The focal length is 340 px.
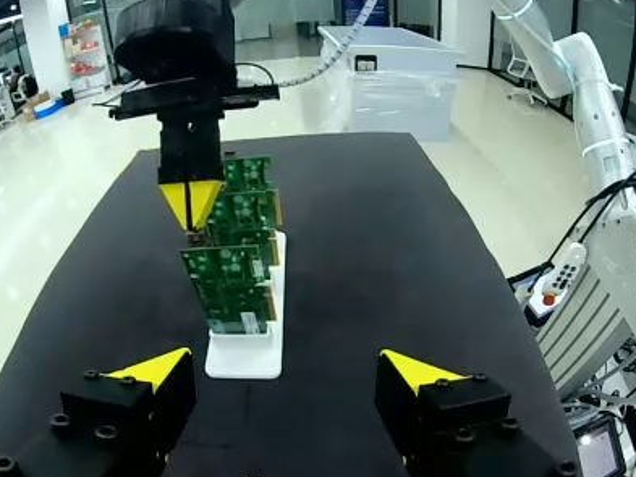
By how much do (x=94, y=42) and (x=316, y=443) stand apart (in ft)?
20.875

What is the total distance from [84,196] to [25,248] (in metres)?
0.638

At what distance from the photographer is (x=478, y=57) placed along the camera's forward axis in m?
4.426

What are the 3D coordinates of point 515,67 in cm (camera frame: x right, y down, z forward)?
(283.5, -237.2, 377.7)

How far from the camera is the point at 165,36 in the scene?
0.154 metres

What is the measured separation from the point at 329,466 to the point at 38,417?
32.5cm

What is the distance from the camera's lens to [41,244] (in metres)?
1.694

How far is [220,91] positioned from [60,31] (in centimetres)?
651.4

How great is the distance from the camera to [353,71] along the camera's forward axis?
2104 millimetres

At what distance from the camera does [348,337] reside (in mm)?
366

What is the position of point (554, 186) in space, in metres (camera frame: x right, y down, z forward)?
(1.812, -0.376, 2.126)

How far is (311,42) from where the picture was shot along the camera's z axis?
180.71 inches

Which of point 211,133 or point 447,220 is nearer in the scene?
point 211,133

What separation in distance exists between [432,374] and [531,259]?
1838 mm

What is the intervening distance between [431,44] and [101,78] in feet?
17.254

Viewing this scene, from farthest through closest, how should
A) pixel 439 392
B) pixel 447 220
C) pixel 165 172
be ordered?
pixel 447 220
pixel 165 172
pixel 439 392

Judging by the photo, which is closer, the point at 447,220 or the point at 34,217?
the point at 447,220

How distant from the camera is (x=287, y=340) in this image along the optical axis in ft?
1.190

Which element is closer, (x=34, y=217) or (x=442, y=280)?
(x=442, y=280)

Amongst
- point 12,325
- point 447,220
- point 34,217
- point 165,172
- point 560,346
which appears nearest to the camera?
point 165,172

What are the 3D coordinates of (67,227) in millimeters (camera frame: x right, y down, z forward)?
(-1669, -65, 1830)

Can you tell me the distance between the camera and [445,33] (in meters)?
4.343

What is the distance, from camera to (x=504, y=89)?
4163mm
